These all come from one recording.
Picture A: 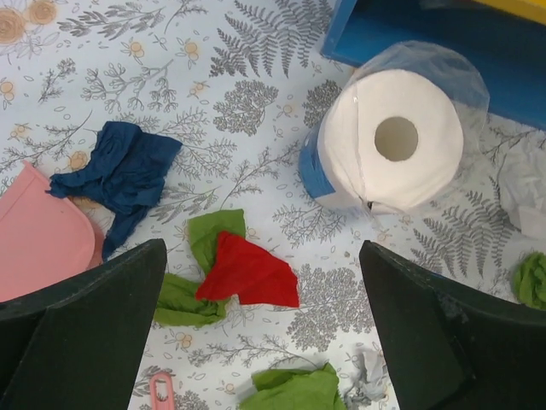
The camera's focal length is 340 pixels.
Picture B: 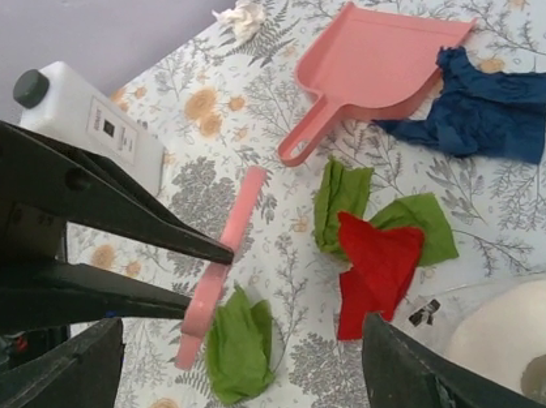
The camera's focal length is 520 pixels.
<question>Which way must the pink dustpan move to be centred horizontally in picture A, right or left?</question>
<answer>right</answer>
